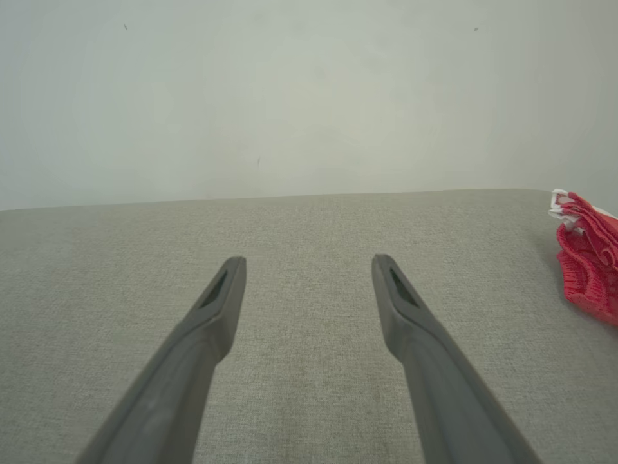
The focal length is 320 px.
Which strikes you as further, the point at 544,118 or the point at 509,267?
the point at 544,118

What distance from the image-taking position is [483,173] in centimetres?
60.5

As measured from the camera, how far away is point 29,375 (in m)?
0.228

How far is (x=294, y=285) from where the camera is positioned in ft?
0.930

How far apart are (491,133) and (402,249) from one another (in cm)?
39.7

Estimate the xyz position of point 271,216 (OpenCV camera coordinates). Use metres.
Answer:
(-0.048, -0.020, 0.409)

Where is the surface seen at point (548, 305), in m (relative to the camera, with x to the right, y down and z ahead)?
(0.196, 0.059, 0.244)

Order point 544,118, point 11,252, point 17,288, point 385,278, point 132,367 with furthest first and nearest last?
point 544,118 → point 11,252 → point 17,288 → point 132,367 → point 385,278

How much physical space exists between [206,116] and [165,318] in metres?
0.446

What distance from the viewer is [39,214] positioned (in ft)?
1.614

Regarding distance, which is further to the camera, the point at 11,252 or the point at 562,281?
the point at 11,252

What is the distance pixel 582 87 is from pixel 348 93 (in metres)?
0.400

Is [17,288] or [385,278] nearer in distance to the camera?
[385,278]

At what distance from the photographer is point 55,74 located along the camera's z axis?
0.585m

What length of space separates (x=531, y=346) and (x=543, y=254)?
0.421 ft

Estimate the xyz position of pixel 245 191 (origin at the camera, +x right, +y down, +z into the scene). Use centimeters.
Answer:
(-13.1, -8.3, 66.2)

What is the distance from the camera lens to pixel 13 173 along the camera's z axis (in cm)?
67.9

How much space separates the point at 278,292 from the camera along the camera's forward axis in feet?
0.911

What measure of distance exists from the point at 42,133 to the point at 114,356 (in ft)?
2.038

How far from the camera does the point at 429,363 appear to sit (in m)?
0.071

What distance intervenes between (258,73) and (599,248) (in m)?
0.536

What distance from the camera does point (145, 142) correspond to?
2.066 ft

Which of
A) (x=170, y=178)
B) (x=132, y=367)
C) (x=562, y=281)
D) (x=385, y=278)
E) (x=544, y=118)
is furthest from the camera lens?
(x=170, y=178)
